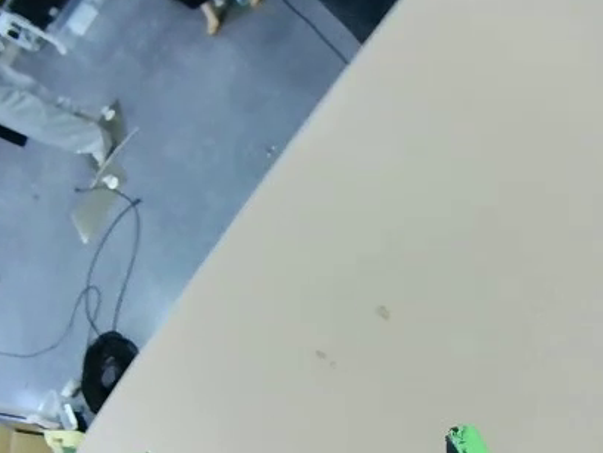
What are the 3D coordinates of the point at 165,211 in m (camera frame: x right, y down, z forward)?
(-0.457, -0.053, 1.767)

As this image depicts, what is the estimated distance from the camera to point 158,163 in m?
1.877

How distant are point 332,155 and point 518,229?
0.503 feet

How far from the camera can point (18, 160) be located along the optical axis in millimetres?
2631

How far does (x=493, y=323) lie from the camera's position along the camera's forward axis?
0.305 meters

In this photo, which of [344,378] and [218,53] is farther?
[218,53]

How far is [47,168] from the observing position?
2.361m

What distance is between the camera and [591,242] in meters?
0.288

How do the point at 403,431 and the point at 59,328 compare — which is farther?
the point at 59,328

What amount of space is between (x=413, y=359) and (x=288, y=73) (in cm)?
146.9

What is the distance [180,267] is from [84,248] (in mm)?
567

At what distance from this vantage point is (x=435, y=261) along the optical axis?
0.337m

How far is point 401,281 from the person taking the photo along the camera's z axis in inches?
13.55

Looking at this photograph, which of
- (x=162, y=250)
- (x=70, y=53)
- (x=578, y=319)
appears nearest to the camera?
(x=578, y=319)

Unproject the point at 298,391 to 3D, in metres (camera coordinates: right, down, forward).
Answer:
(-0.002, 0.113, 0.355)

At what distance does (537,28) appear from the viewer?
34.8cm

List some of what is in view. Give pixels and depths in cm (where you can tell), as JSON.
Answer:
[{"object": "black cable", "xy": [111, 343]}, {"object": "bare beige tabletop", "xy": [546, 194], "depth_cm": 31.2}]

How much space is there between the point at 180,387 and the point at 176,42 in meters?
1.956
